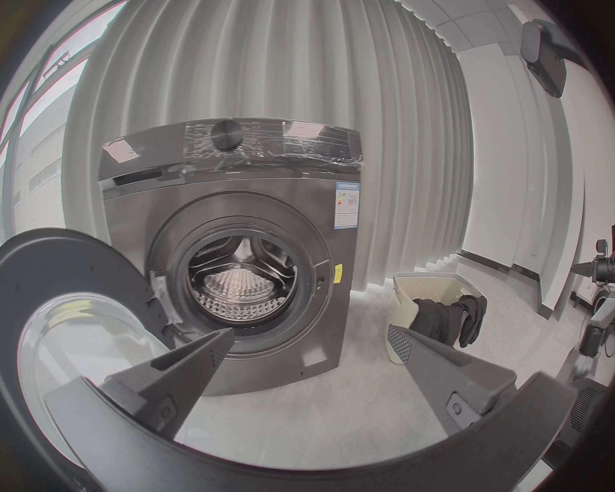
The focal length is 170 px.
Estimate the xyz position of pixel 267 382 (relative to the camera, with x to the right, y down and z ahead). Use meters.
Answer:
(-0.143, 0.492, 0.487)

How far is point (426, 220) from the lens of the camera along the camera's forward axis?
4.161 feet

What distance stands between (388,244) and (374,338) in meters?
0.63

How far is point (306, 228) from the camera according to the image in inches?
14.58

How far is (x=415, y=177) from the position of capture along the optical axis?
994 millimetres

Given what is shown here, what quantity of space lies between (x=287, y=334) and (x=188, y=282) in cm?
30.4

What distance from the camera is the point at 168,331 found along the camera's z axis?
283 millimetres

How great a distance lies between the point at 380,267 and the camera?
1.15 metres

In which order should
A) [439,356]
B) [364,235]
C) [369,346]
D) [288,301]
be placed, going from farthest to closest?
[364,235] > [369,346] > [288,301] > [439,356]

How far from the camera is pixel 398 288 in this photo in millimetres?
592

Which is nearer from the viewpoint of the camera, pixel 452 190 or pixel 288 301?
pixel 288 301

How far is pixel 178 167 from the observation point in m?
0.24

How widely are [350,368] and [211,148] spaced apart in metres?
0.87

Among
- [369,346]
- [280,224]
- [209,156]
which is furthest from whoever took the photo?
[369,346]

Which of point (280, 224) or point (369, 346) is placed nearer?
point (280, 224)

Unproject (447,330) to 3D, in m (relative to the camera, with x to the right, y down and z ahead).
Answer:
(0.484, 0.291, 0.427)

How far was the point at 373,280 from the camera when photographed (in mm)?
1188

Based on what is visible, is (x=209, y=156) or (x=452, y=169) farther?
(x=452, y=169)

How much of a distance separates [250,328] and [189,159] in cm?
45.3

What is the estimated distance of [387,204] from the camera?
1012 millimetres

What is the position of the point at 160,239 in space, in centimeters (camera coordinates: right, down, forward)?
(-29.9, -1.3, 27.1)

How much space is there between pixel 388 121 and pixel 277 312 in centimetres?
122.0

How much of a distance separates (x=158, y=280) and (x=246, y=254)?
362 mm
